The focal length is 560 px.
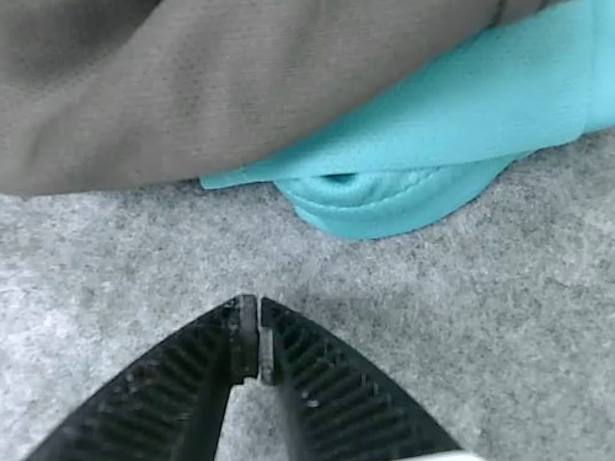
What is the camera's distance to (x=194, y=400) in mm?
93

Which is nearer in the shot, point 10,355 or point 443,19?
point 443,19

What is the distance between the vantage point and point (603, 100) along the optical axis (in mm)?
122

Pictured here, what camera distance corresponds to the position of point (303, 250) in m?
0.14

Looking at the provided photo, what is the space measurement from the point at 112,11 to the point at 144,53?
0.01m

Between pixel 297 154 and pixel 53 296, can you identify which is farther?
pixel 53 296

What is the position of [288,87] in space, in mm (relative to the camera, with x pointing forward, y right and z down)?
(94, -3, -24)

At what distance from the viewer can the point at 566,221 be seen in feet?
0.50

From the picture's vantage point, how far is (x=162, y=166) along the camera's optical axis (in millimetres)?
103

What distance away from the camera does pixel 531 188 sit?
152 millimetres

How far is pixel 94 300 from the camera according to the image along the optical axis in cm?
13.7

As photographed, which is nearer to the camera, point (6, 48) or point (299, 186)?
point (6, 48)

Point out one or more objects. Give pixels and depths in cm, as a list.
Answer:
- olive shirt (201, 37): 9.2 cm

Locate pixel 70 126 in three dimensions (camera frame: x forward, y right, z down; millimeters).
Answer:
(99, -43, -19)

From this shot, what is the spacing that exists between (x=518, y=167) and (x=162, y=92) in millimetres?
100

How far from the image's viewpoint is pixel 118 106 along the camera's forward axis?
9.6 cm

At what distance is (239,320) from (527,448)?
79 mm

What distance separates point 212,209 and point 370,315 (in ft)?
0.16
